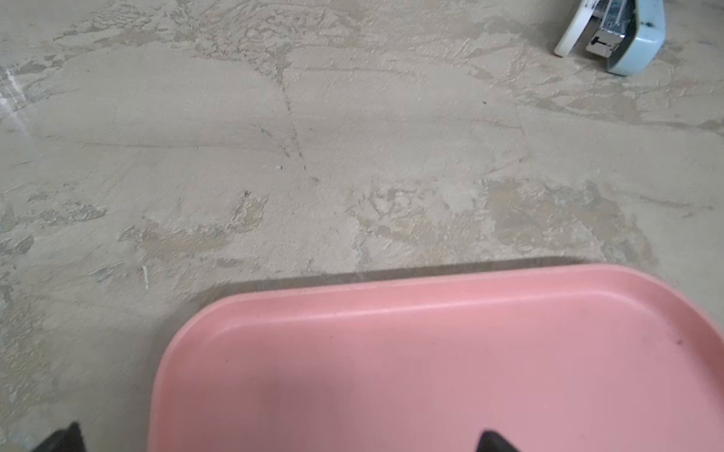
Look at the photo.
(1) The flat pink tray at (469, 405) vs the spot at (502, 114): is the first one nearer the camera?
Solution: Yes
